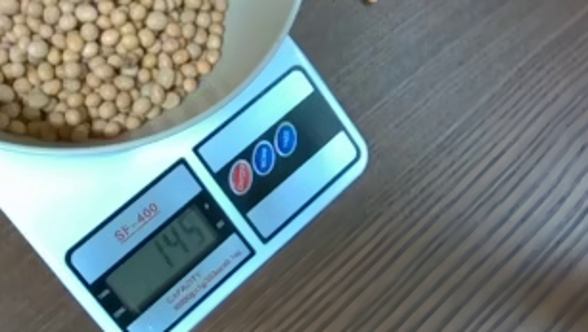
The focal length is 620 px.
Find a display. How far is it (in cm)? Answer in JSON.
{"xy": [146, 273], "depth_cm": 27.0}
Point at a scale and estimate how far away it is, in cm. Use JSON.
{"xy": [156, 223], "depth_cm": 27.2}
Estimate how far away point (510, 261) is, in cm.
33.3
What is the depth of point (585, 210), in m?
0.35
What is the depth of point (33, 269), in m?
0.28
